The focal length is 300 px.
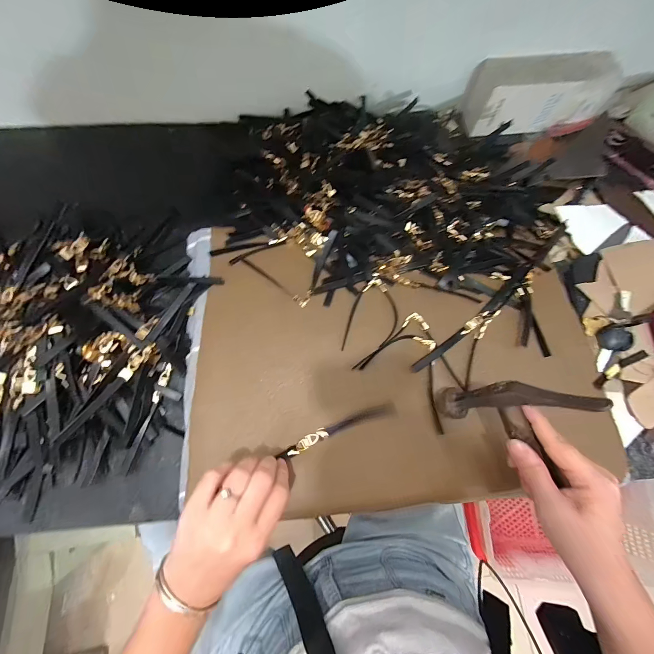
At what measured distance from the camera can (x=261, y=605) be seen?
1.378 feet

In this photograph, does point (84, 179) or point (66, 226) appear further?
point (84, 179)

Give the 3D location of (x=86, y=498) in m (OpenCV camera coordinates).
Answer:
(-0.276, 0.196, 0.333)

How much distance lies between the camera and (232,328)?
378 millimetres

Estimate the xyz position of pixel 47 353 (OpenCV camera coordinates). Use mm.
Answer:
(-304, 29, 316)

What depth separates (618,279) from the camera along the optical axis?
443mm

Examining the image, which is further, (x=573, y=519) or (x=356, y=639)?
(x=356, y=639)

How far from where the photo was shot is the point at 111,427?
0.347 metres

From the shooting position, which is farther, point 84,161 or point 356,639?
point 84,161

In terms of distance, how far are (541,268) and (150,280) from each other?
522mm

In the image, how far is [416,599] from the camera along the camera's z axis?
0.337 metres

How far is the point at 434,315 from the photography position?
389mm

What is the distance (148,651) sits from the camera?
8.88 inches

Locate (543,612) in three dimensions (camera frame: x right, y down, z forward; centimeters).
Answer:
(21.8, 28.9, 30.6)

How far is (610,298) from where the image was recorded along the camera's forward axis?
1.393 feet

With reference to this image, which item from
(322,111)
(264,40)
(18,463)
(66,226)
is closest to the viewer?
(18,463)

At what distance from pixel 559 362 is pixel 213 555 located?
422mm

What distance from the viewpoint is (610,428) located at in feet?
1.196

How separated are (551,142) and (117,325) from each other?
73.5cm

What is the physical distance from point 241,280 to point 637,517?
106.1 cm

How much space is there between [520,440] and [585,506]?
0.202 ft

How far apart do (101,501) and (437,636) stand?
0.388m

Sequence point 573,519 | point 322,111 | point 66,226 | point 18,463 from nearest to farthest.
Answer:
point 573,519 < point 18,463 < point 66,226 < point 322,111
